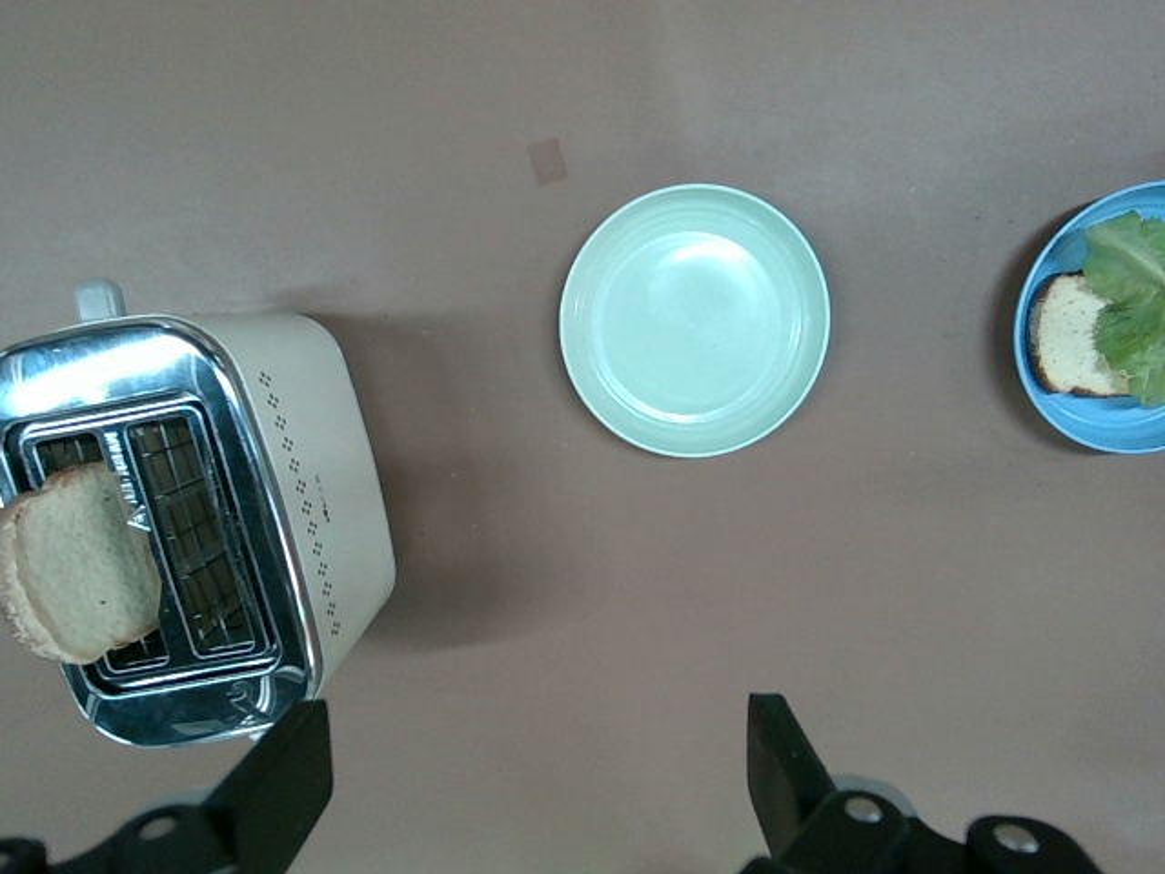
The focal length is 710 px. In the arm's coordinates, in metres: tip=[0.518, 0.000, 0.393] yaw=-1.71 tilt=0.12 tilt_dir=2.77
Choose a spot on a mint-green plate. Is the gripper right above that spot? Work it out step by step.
Mint-green plate: at (694, 317)
Where the gripper would land: (589, 419)
Error right in the picture ≈ 0.081 m
Error up in the picture ≈ 0.077 m
Picture right, in the arm's axes = (cos(yaw), sin(yaw)) = (cos(-1.71), sin(-1.71)) = (-0.139, -0.990)
Picture up, in the arm's axes = (-sin(yaw), cos(yaw)) = (0.990, -0.139)
Move = error right * picture right + error up * picture up = 0.081 * (-0.139, -0.990) + 0.077 * (0.990, -0.139) = (0.065, -0.091) m
Goal = tip + move = (0.518, 0.000) + (0.065, -0.091) = (0.583, -0.091) m
Distance to move = sqrt(0.065^2 + (-0.091)^2) = 0.112 m
Lined up (within 0.02 m)? 0.112 >= 0.02, so no
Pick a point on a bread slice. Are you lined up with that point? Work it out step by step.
Bread slice: at (79, 572)
Where the gripper would land: (589, 419)
Error right in the picture ≈ -0.270 m
Error up in the picture ≈ -0.044 m
Picture right, in the arm's axes = (cos(yaw), sin(yaw)) = (cos(-1.71), sin(-1.71)) = (-0.139, -0.990)
Picture up, in the arm's axes = (-sin(yaw), cos(yaw)) = (0.990, -0.139)
Move = error right * picture right + error up * picture up = -0.270 * (-0.139, -0.990) + (-0.044) * (0.990, -0.139) = (-0.006, 0.273) m
Goal = tip + move = (0.518, 0.000) + (-0.006, 0.273) = (0.512, 0.273) m
Distance to move = sqrt((-0.006)^2 + 0.273^2) = 0.273 m
Lined up (within 0.02 m)? 0.273 >= 0.02, so no
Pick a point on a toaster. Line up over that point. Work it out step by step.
Toaster: at (224, 419)
Where the gripper would land: (589, 419)
Error right in the picture ≈ -0.190 m
Error up in the picture ≈ 0.034 m
Picture right, in the arm's axes = (cos(yaw), sin(yaw)) = (cos(-1.71), sin(-1.71)) = (-0.139, -0.990)
Picture up, in the arm's axes = (-sin(yaw), cos(yaw)) = (0.990, -0.139)
Move = error right * picture right + error up * picture up = -0.190 * (-0.139, -0.990) + 0.034 * (0.990, -0.139) = (0.060, 0.183) m
Goal = tip + move = (0.518, 0.000) + (0.060, 0.183) = (0.578, 0.183) m
Distance to move = sqrt(0.060^2 + 0.183^2) = 0.193 m
Lined up already (within 0.02 m)? 0.193 >= 0.02, so no
